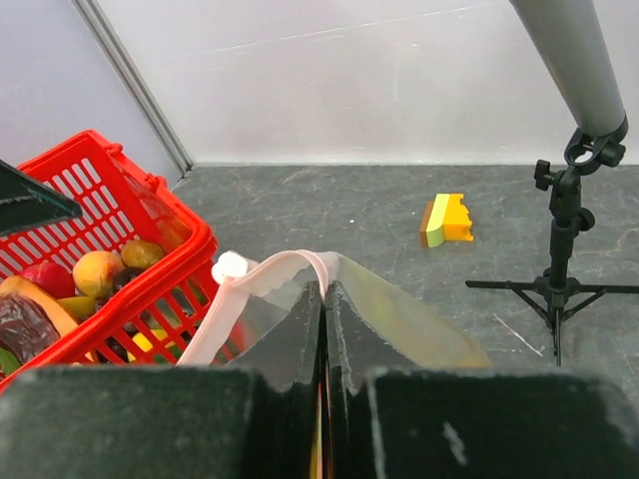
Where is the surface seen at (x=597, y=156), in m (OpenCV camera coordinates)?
(0.209, -0.063, 0.318)

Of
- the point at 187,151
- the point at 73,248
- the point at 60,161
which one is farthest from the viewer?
the point at 187,151

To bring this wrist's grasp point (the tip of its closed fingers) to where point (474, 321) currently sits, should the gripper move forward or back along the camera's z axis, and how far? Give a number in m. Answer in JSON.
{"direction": "forward", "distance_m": 0.346}

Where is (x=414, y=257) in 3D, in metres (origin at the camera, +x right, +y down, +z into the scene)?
(0.132, 0.025, 0.594)

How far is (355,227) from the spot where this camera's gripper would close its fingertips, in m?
0.54

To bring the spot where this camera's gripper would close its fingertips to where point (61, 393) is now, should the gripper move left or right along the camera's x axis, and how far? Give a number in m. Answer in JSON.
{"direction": "left", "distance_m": 0.021}

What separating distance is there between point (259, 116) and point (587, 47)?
690 millimetres

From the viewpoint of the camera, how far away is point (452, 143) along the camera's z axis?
0.72 m

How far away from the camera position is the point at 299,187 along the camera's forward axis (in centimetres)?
81.3

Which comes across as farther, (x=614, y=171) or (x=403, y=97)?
(x=403, y=97)

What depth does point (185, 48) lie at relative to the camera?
0.82 m

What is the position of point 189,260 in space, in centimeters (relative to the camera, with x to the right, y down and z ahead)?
(-10.6, 1.7, 35.5)

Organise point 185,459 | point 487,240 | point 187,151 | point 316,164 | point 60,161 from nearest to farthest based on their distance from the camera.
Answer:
point 185,459 → point 487,240 → point 60,161 → point 316,164 → point 187,151

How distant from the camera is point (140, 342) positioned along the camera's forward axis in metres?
0.39

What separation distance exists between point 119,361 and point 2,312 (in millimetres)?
310

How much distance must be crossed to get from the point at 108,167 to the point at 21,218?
0.37m

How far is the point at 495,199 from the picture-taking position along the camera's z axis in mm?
629

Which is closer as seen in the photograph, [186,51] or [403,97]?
[403,97]

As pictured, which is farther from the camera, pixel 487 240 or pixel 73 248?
pixel 73 248

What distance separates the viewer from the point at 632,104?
22.25 inches

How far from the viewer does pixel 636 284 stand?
0.47 metres

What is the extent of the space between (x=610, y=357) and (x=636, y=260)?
0.14 meters

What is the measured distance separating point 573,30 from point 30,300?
0.65 m

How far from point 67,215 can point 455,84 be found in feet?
1.82

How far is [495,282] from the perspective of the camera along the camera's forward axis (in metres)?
0.49

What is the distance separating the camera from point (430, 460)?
0.097 ft

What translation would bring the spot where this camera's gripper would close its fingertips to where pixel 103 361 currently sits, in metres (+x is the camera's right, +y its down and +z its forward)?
(-0.177, 0.082, 0.202)
